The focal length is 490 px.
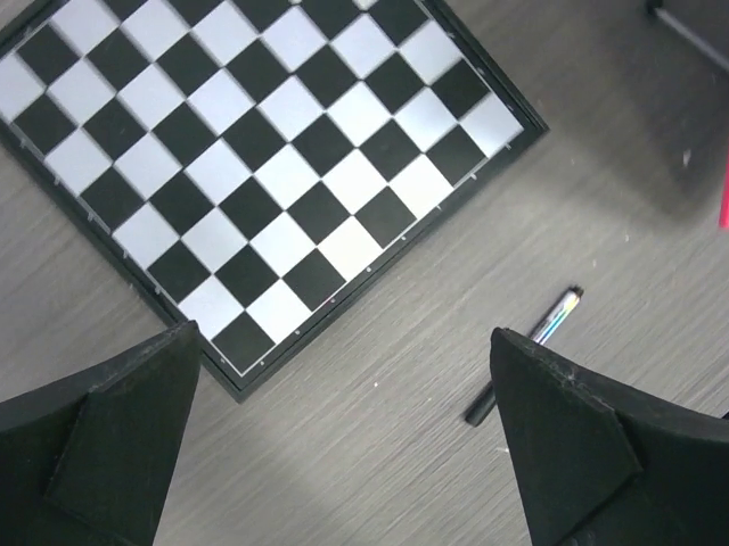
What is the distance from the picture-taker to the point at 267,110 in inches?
14.26

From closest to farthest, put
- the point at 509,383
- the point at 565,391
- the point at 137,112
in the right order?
the point at 565,391, the point at 509,383, the point at 137,112

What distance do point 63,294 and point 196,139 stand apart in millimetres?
160

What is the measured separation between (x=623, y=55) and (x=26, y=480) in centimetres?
47.1

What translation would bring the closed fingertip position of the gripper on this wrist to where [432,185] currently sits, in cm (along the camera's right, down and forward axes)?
(5.7, -8.5, 22.5)

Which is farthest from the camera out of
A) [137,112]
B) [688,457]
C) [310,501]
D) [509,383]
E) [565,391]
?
[310,501]

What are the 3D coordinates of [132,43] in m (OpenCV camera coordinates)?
(-0.170, -0.168, 0.355)

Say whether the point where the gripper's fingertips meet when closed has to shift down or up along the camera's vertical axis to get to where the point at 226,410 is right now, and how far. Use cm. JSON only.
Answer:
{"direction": "down", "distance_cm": 9.1}

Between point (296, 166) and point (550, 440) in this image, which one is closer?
point (550, 440)

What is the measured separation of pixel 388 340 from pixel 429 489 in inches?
5.10

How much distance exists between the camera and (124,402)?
0.323 feet

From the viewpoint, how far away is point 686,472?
0.06 metres

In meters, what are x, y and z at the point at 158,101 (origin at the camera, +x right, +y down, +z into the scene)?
(-0.151, -0.126, 0.357)

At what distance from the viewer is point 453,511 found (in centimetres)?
40.7

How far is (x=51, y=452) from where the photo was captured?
2.93 inches

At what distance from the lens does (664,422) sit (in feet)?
0.25

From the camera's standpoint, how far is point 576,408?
0.304 ft

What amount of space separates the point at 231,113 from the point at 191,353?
266 millimetres

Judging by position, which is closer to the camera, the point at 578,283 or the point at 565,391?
the point at 565,391

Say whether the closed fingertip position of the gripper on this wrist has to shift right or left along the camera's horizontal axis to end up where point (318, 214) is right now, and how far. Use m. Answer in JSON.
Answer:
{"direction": "left", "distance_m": 0.028}

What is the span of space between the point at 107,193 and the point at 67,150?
4.3 cm

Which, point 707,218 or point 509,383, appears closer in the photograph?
point 509,383

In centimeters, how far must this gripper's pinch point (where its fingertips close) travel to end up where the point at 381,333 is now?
24.9

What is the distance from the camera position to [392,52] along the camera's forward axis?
1.206ft

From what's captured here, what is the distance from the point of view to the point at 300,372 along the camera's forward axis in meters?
0.39

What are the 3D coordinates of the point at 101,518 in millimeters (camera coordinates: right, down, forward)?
(-49, 46, 89)

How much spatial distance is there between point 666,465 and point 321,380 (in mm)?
341
